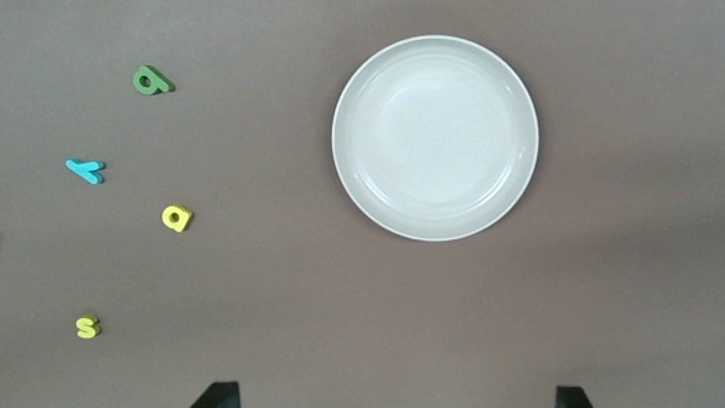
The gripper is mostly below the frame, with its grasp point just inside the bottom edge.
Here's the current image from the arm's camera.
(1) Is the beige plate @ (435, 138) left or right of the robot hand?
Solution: right
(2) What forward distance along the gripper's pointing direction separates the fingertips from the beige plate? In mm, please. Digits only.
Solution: 380
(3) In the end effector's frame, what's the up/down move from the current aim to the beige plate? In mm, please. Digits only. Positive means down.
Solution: -80
